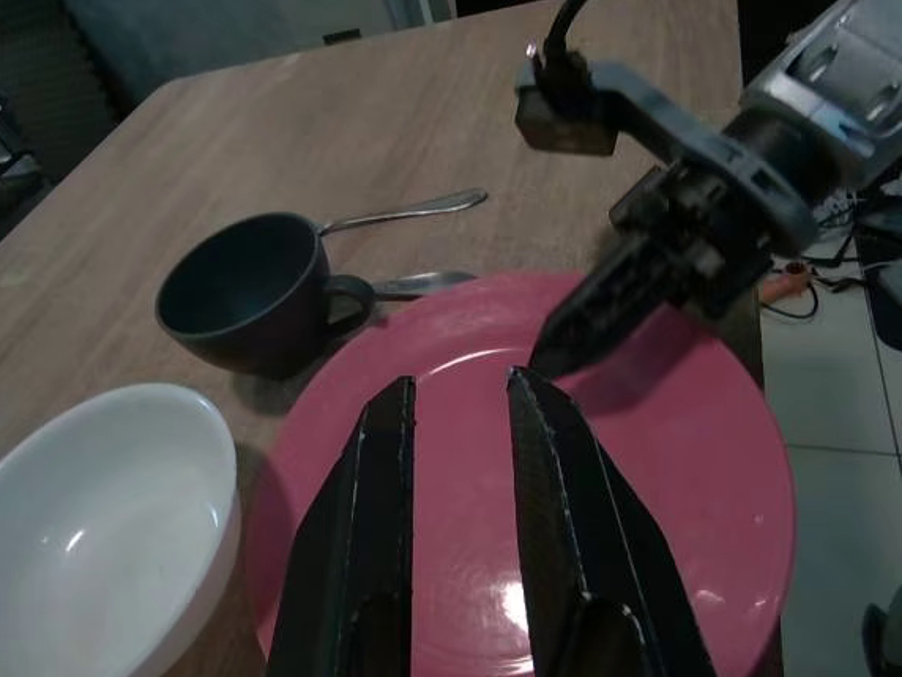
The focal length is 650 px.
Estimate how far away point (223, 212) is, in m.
0.548
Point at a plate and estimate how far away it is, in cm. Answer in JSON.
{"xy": [675, 411], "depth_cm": 26.0}
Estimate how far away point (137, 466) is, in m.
0.329
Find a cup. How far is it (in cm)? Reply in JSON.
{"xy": [248, 297], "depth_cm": 39.9}
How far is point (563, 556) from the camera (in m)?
0.069
